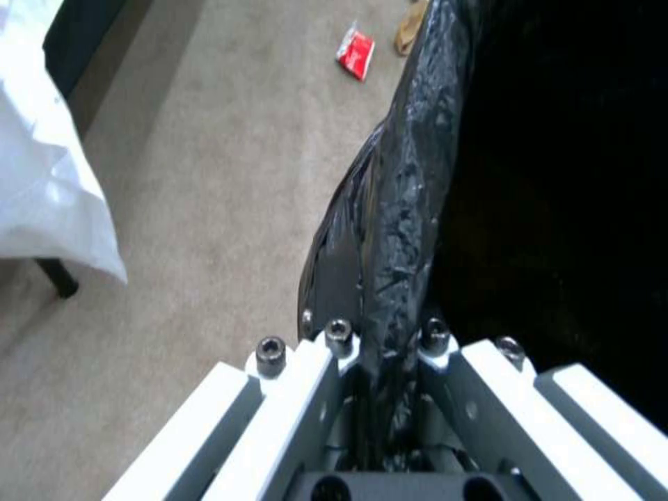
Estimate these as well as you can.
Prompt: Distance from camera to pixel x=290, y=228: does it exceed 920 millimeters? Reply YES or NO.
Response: NO

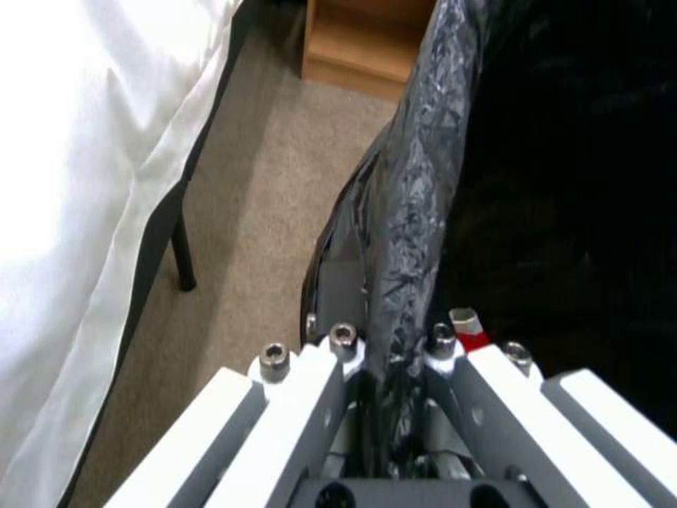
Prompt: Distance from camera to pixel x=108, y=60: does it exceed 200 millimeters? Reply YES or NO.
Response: NO

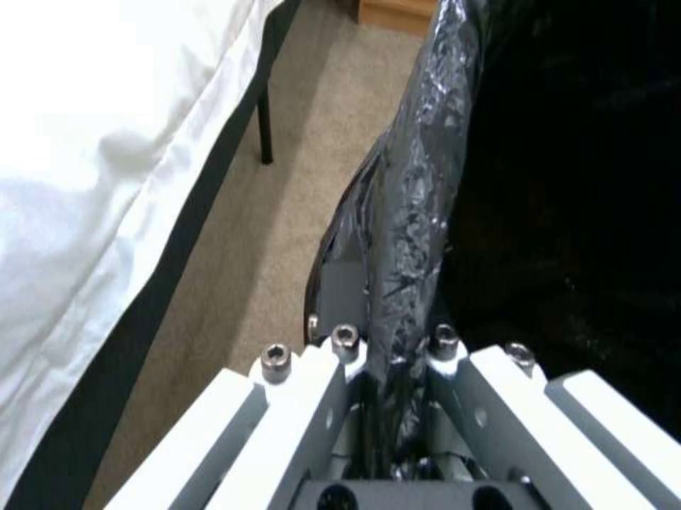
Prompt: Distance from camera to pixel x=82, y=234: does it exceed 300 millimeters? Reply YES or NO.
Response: NO

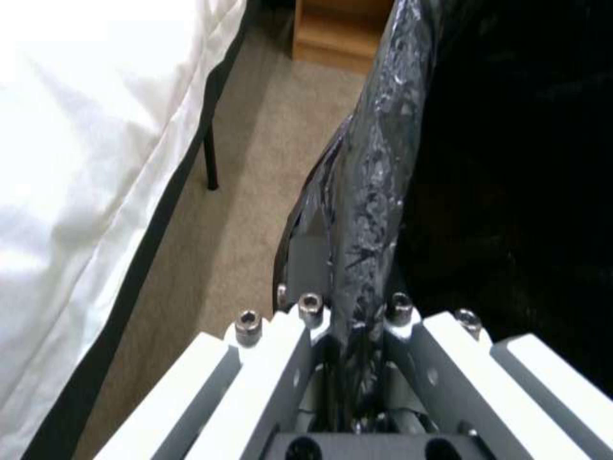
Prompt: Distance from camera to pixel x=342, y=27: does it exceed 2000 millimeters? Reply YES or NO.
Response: NO

